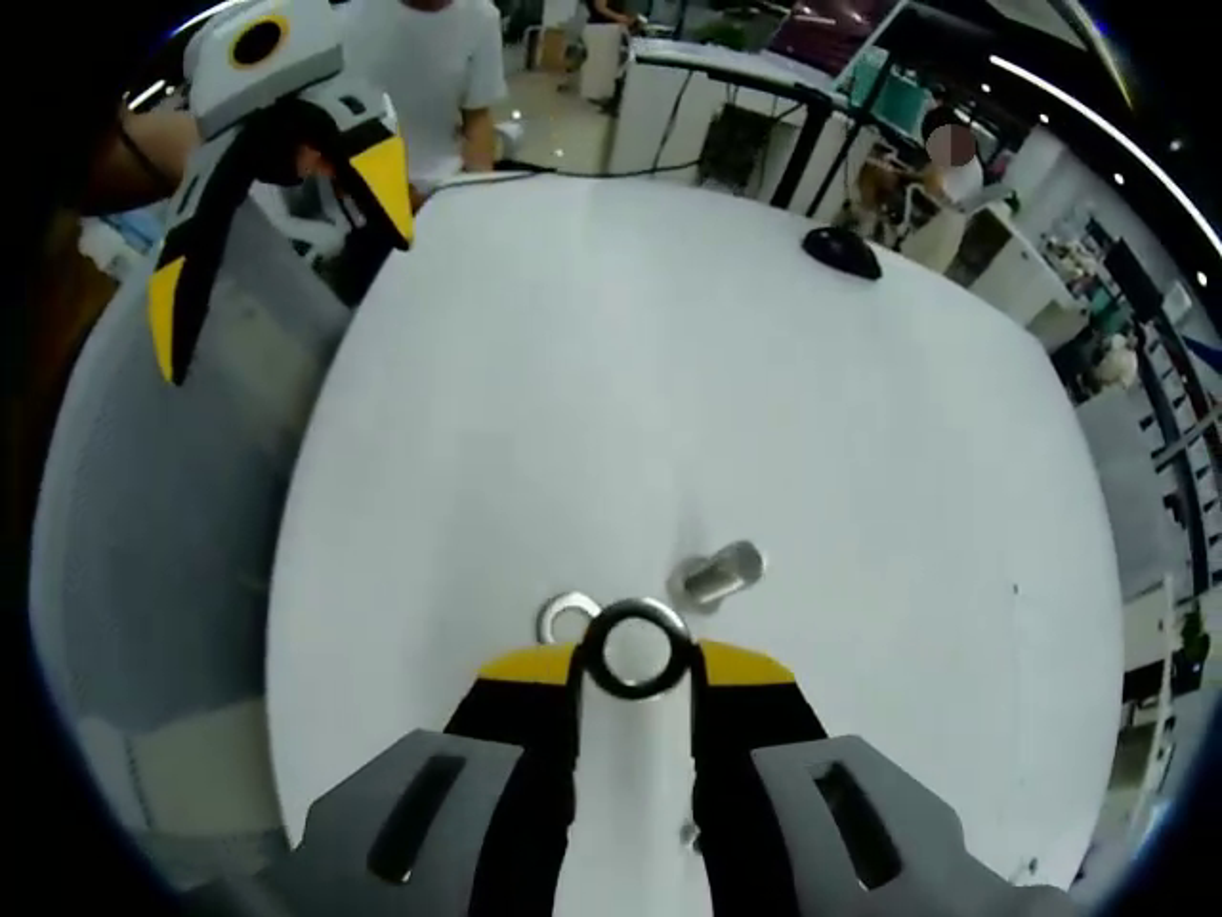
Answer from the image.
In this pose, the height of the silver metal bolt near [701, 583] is 7 centimetres.
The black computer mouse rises 3 centimetres from the tabletop.
